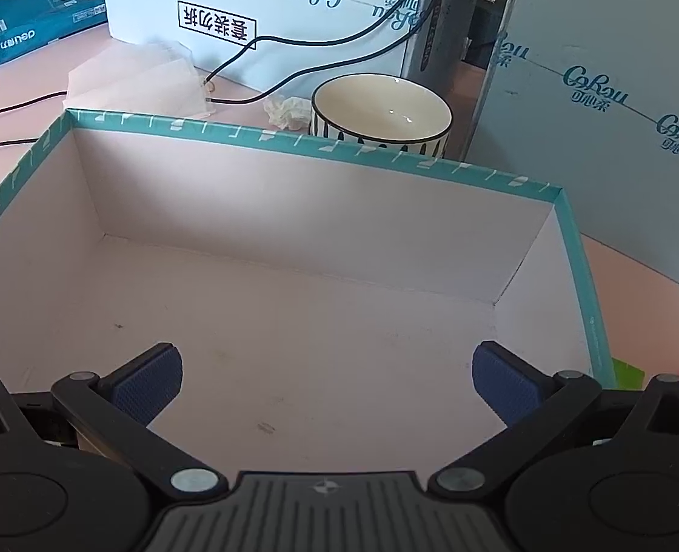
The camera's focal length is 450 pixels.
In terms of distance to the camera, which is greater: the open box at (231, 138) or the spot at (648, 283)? the spot at (648, 283)
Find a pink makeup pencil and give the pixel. pink makeup pencil not found
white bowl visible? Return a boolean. true
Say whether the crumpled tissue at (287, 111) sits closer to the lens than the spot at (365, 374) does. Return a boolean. false
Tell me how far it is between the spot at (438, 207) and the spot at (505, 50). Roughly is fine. ~155 mm
